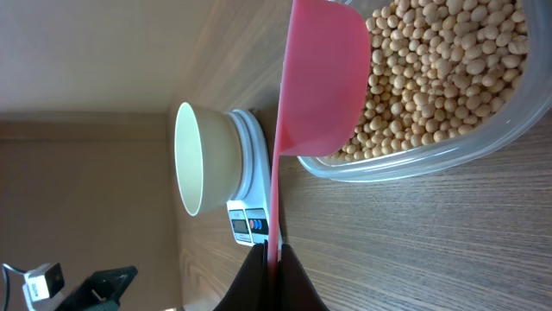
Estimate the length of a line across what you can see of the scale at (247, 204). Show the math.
Real span ≈ 21.5 cm
Edges: (248, 111), (248, 245)
Span in pixels = 245 - 111 = 134 px
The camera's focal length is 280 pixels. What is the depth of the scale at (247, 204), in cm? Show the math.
Depth = focal length · real span / span in pixels = 280 · 21.5 / 134 = 44.9 cm
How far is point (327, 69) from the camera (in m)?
0.108
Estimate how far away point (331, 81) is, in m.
0.108
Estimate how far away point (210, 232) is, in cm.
70.1
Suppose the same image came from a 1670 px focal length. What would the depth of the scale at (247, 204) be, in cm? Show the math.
Depth = focal length · real span / span in pixels = 1670 · 21.5 / 134 = 267.9 cm
